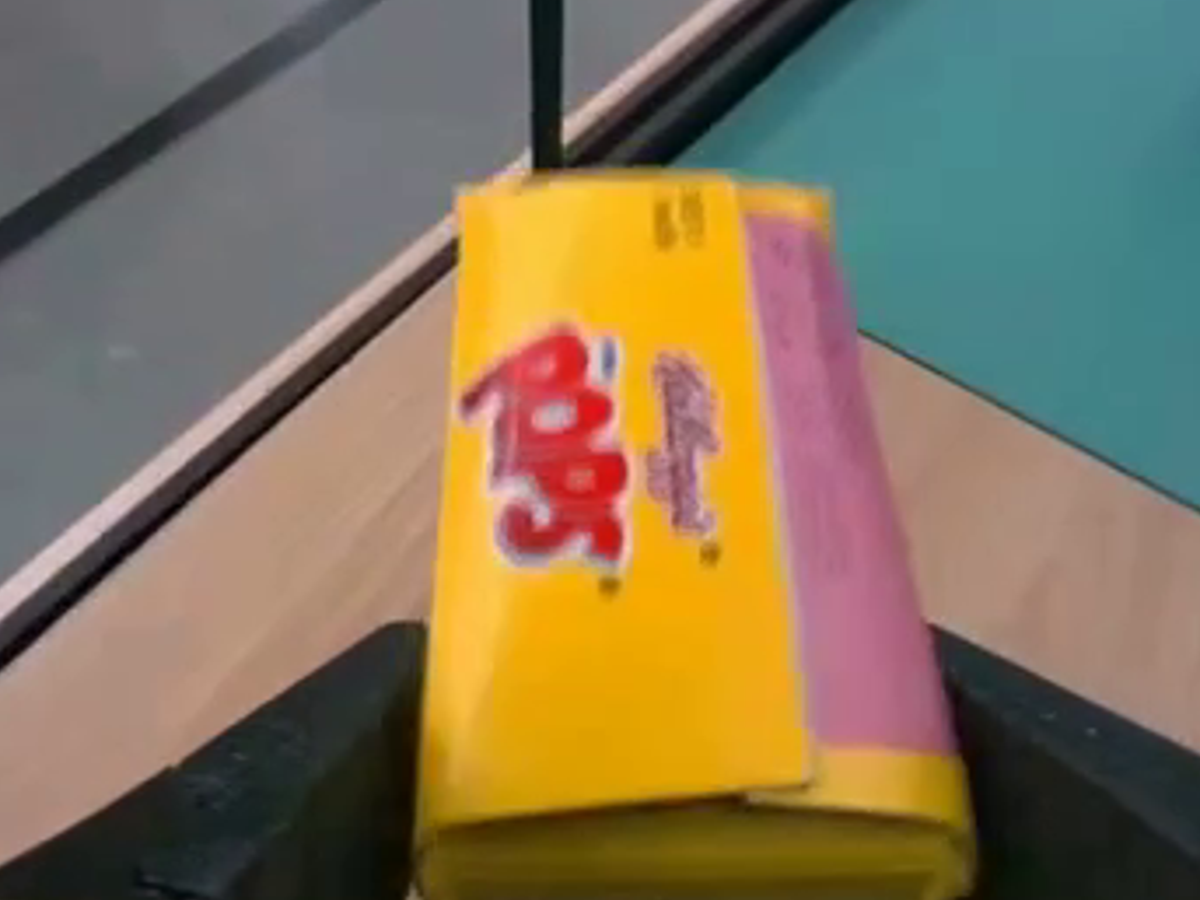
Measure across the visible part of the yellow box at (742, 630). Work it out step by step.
Real size ≈ 3.9 cm
Edge pixels: (432, 630), (925, 630)
Size in pixels = 925 − 432 = 493 px
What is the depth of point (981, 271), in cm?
34.2
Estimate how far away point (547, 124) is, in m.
0.292
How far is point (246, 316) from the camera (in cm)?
156.8
